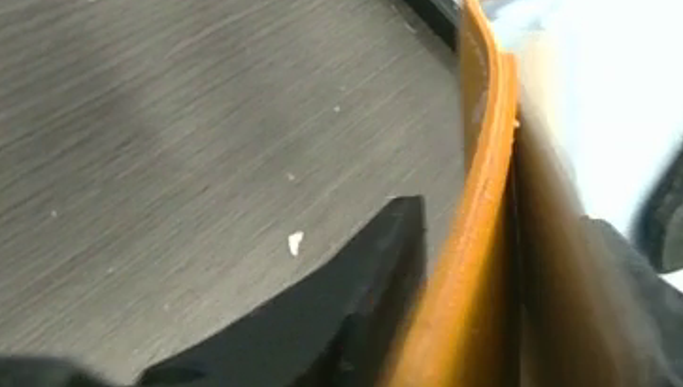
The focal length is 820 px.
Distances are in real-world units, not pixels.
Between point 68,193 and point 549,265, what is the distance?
0.21 m

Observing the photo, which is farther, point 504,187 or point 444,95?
point 444,95

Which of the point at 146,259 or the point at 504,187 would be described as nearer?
the point at 504,187

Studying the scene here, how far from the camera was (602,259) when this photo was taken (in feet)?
0.32

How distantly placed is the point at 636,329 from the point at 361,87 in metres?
0.32

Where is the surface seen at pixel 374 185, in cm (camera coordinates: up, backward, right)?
(0.4, -38.6, 1.7)

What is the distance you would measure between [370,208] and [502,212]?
0.27 metres

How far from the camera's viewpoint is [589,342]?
9.5cm

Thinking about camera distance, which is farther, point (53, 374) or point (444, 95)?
point (444, 95)

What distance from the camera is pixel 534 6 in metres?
0.12

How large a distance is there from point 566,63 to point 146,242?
0.21 m

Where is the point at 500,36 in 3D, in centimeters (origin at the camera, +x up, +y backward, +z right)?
(2.4, -12.1, 2.4)

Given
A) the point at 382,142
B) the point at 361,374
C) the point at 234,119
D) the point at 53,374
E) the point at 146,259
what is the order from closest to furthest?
the point at 53,374, the point at 361,374, the point at 146,259, the point at 234,119, the point at 382,142

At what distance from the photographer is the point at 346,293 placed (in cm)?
10.4

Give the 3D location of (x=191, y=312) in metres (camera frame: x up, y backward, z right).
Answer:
(-0.041, -0.309, -0.051)

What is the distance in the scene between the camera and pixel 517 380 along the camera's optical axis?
0.400 ft

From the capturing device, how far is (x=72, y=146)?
0.29m

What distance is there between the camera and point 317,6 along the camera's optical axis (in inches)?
15.09

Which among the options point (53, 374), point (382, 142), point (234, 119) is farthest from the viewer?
point (382, 142)

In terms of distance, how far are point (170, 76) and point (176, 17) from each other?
24 mm

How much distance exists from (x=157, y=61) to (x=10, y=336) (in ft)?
0.36

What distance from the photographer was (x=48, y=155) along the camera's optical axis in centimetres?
28.5

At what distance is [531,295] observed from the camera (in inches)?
4.63
